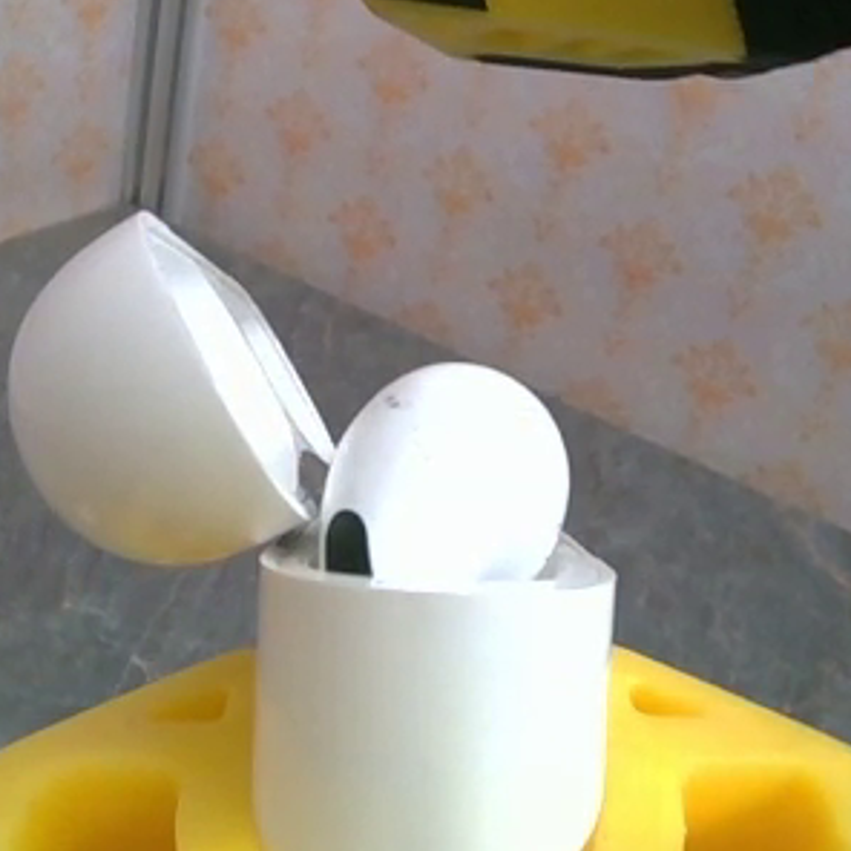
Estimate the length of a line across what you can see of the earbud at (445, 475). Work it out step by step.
True span ≈ 1.5 cm
Edge pixels: (329, 475), (567, 475)
Span in the image = 567 − 329 = 238 px
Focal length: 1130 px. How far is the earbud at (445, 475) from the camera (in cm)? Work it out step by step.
Distance = focal length × true span ÷ span in the image = 1130 × 1.5 ÷ 238 = 7.1 cm
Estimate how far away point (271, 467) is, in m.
0.061
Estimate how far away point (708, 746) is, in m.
0.070
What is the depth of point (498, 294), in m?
0.822
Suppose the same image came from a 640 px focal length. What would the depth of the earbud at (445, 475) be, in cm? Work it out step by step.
Distance = focal length × true span ÷ span in the image = 640 × 1.5 ÷ 238 = 4.0 cm
